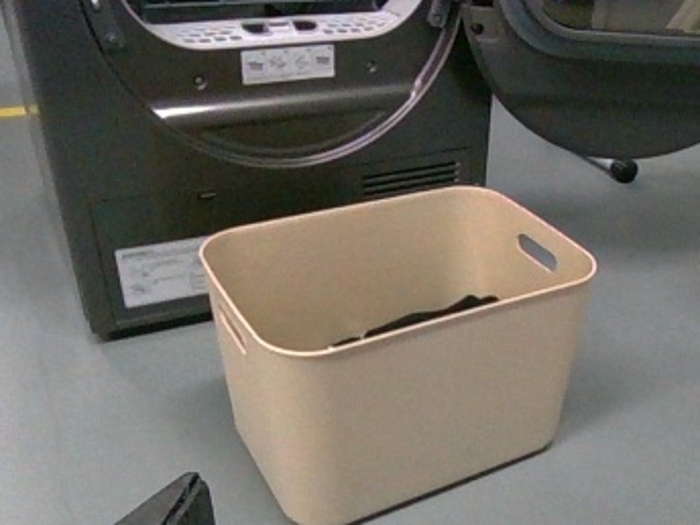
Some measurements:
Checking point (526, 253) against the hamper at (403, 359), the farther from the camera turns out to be point (526, 253).
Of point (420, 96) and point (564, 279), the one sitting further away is point (420, 96).
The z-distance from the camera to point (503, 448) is 867 millimetres.
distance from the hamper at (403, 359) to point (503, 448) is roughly 202 millimetres
